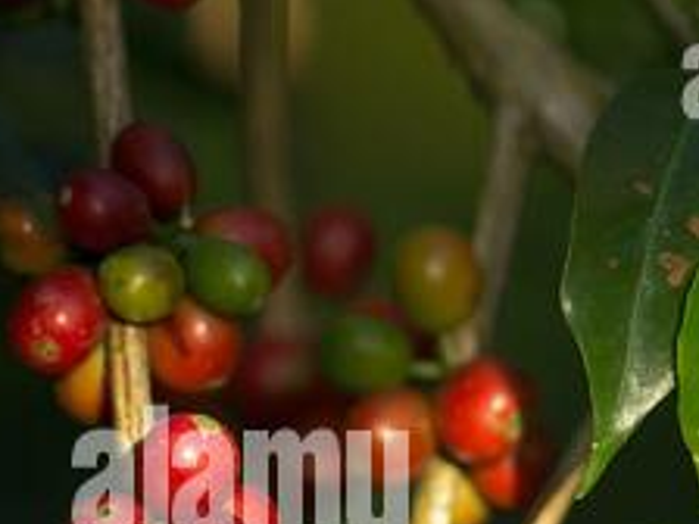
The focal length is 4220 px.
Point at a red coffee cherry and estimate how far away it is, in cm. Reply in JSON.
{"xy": [188, 463], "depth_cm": 58.5}
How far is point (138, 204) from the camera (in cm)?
61.9
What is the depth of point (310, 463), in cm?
69.5
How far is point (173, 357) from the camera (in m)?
0.63
